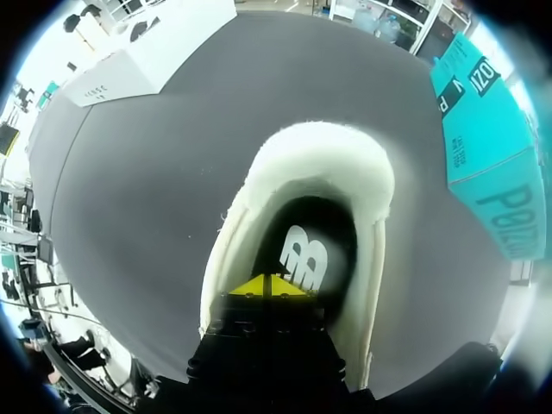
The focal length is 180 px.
[INFO] farther item, the surface at (311,64) vs the surface at (384,290): The surface at (311,64)
[INFO] lens-to-surface at (148,97) distance: 0.191 metres
[INFO] camera range to the surface at (416,191): 0.152 metres
[INFO] 3D dist the surface at (153,109) to the surface at (136,247): 0.182 metres
[INFO] estimated depth of the surface at (153,109): 0.186 metres
[INFO] depth to the surface at (290,97): 0.175 metres
[INFO] the surface at (136,247) z distance from camera: 0.157 metres
